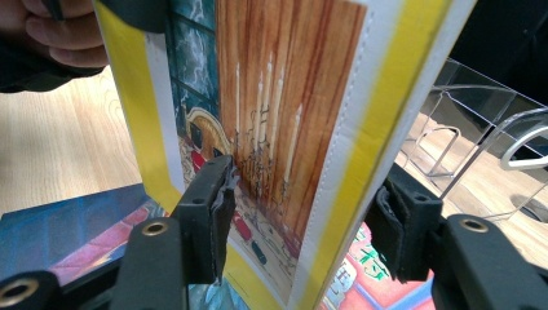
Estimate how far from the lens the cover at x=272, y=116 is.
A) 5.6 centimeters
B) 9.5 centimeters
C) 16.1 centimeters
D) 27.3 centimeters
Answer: B)
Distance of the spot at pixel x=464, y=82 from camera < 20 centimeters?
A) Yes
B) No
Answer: B)
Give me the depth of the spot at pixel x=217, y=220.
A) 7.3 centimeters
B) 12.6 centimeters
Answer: A)
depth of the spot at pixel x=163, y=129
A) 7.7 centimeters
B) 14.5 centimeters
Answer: B)
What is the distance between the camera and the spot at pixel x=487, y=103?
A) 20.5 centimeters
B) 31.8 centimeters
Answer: B)
